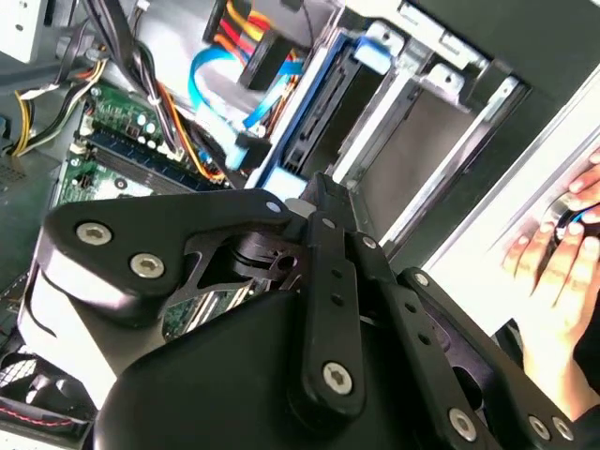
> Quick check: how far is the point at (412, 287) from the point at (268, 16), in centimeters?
I'd say 26.9 centimeters.
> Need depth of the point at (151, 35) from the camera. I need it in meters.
Maybe 0.306 meters.
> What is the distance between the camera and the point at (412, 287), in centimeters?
The point at (412, 287) sits about 11.5 centimeters away.
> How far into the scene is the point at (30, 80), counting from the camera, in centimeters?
22.4 centimeters from the camera.
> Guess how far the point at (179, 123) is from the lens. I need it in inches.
Looks like 10.7 inches.
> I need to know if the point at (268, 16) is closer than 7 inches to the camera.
no
